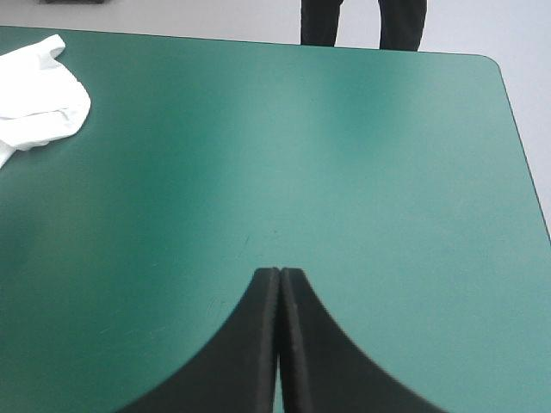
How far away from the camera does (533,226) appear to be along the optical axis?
1.775 feet

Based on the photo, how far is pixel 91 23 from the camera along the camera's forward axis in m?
2.185

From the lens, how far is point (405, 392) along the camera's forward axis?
65mm

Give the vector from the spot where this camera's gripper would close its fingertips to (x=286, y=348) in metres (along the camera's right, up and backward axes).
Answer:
(0.001, -0.004, 0.027)

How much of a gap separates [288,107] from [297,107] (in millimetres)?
14

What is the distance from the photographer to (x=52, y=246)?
52.2cm

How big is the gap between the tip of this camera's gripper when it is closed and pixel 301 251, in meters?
0.400

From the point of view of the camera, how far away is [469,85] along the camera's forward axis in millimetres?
702

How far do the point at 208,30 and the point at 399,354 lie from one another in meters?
1.985

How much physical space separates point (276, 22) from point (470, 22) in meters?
0.919

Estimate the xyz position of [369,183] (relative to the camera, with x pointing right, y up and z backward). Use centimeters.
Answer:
(13.0, 0.4, -58.1)

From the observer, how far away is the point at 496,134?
63.6 cm

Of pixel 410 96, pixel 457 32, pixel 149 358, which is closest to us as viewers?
pixel 149 358

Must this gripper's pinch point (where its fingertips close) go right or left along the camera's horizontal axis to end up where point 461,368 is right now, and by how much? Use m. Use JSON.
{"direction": "right", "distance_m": 0.190}

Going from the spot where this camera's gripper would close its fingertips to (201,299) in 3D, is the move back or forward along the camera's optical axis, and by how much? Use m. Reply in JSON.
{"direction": "forward", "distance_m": 0.360}

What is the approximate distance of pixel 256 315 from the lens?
0.298 ft

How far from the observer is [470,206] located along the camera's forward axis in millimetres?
559

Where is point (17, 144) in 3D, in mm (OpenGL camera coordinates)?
(-356, 59, -595)

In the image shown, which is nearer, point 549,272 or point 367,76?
point 549,272

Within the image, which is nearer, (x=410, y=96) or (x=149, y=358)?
(x=149, y=358)

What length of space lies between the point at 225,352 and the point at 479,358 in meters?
0.455

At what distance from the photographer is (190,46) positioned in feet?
2.513

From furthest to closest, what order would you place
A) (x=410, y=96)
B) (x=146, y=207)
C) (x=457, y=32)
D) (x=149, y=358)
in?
(x=457, y=32)
(x=410, y=96)
(x=146, y=207)
(x=149, y=358)

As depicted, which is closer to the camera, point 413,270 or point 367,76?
point 413,270

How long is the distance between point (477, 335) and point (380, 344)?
10.5 cm

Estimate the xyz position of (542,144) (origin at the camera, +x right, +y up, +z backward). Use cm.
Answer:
(98.6, 15.4, -157.8)

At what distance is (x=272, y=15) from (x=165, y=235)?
6.284 feet
